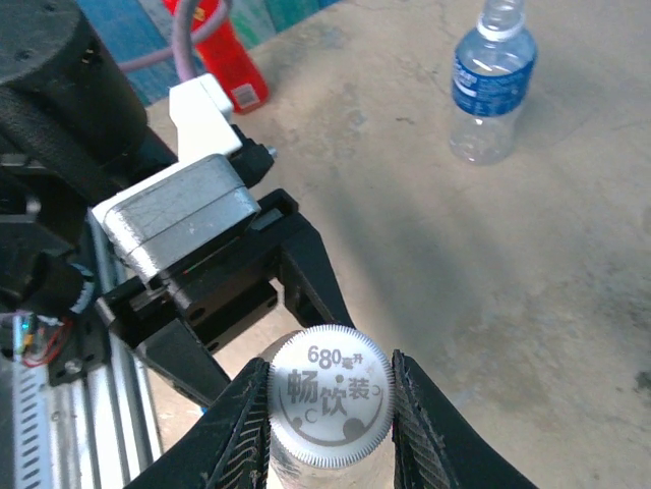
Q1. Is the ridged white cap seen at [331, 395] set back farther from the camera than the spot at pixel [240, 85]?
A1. no

